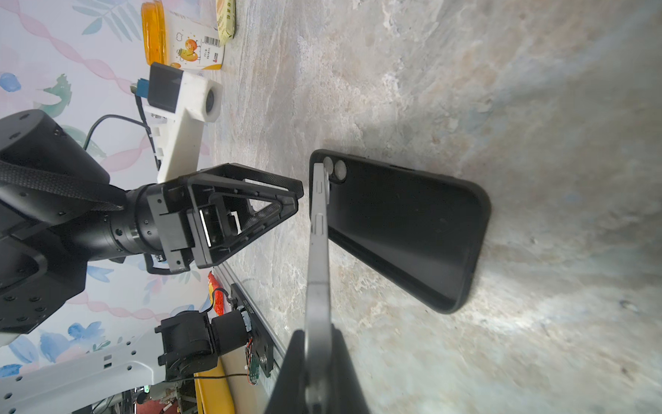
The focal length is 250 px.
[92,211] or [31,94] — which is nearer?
[92,211]

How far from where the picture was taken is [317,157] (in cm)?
23.3

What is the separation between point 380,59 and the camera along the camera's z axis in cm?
17.3

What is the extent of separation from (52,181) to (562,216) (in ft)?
0.94

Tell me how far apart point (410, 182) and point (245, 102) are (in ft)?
1.04

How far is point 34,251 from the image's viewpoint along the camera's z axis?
17.4cm

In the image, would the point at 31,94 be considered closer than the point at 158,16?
No

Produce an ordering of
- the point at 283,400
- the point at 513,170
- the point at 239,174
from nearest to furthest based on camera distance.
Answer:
1. the point at 283,400
2. the point at 513,170
3. the point at 239,174

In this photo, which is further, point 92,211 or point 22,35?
point 22,35

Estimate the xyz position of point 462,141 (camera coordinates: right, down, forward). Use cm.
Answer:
(7.0, -3.3, 13.9)

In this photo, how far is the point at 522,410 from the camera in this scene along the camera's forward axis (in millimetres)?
133

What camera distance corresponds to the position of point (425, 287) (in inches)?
6.37

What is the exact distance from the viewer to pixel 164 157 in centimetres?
18.8

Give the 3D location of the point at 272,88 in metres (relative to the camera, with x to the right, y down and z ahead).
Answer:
(-0.074, -0.137, 0.303)

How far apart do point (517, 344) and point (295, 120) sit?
0.24 metres

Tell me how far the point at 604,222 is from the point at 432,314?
0.10m

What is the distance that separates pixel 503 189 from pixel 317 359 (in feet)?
0.37

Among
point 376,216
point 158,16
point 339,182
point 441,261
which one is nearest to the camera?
point 441,261

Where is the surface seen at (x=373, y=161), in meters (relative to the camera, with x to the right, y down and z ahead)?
(0.029, -0.031, 0.182)

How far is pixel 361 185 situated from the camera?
0.19m

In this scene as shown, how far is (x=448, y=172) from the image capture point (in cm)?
14.7

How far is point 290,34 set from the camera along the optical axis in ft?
0.83

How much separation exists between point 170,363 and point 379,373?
1.072 feet
